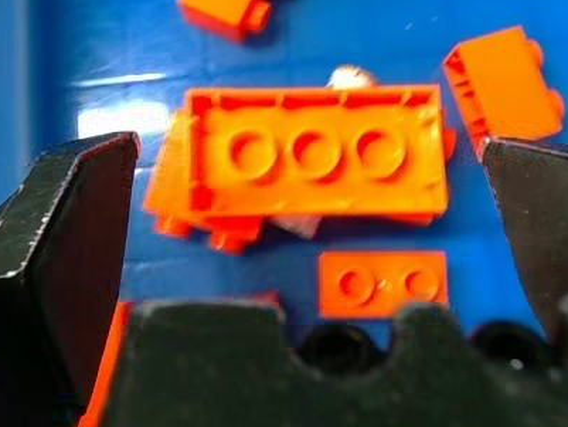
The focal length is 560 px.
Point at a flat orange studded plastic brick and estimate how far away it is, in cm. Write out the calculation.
Position in the image: (315, 156)
Opposite edges: (190, 154), (442, 149)
Size in the image = √((442 - 190)² + (154 - 149)²) = 252 px
True size ≈ 5.9 cm
Depth = focal length × true size / size in the image = 560 × 5.9 / 252 = 13.1 cm
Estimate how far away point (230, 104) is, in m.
0.135
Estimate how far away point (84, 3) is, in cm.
16.5
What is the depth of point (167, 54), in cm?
16.1
